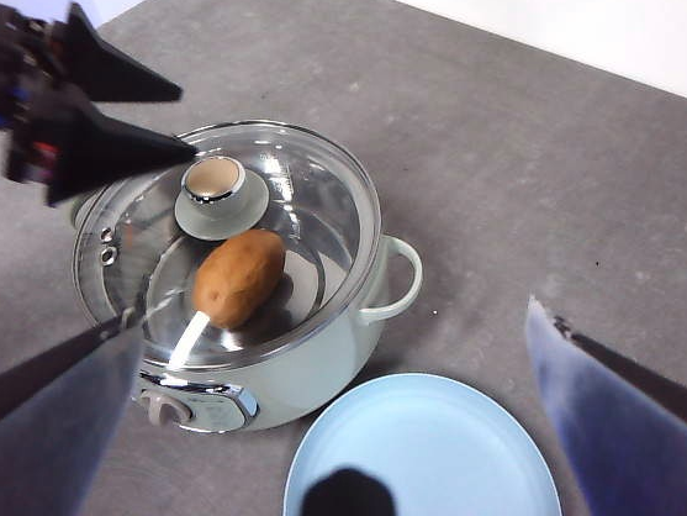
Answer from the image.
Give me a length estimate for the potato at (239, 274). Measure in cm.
8.7 cm
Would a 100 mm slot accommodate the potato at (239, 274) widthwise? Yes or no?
yes
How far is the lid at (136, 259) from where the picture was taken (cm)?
48.3 cm
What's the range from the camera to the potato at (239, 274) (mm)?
453 mm
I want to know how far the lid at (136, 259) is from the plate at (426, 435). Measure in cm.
28.5 cm
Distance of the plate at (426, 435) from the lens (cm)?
45.5 cm
